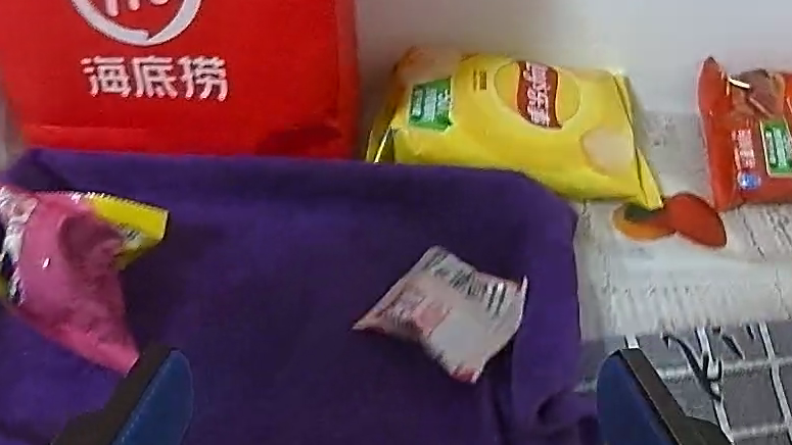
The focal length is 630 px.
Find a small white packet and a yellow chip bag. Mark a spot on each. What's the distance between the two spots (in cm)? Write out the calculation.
Small white packet: at (447, 306), depth ≈ 30.7 cm
Yellow chip bag: at (561, 127), depth ≈ 39.4 cm
Difference in the image plane ≈ 12.7 cm
Depth difference = 39.4 − 30.7 = 8.7 cm
Total distance = √(difference in the image plane² + depth difference²) = √(12.7² + 8.7²) = 15.4 cm
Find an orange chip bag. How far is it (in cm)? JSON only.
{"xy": [782, 136], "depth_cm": 39.2}
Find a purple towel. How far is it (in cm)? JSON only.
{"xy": [277, 251], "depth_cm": 35.8}
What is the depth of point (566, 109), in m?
0.404
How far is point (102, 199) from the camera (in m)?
0.314
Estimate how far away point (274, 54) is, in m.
0.328
